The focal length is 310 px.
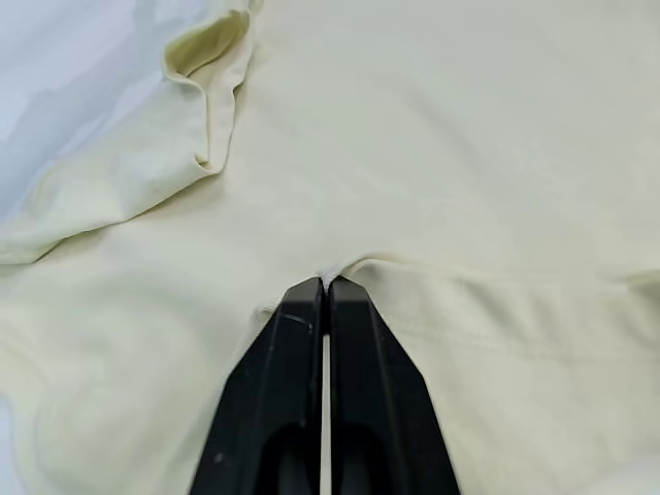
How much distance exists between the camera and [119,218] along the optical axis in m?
0.19

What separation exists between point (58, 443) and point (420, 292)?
17.7 centimetres

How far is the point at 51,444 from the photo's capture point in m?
0.14

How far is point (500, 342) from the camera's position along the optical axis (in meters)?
0.11

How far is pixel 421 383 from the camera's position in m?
0.06

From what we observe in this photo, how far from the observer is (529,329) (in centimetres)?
11.4

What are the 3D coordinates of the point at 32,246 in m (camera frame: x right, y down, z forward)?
(-0.183, -0.011, 0.191)

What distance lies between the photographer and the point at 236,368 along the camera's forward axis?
0.06m

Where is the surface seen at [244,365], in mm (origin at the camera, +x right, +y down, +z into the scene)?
(-17, 20, 62)

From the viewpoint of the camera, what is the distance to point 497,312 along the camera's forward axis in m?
0.12

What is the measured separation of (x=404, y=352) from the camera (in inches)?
2.55

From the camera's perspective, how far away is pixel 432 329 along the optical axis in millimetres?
112

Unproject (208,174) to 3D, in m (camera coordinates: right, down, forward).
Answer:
(-0.075, -0.056, 0.195)
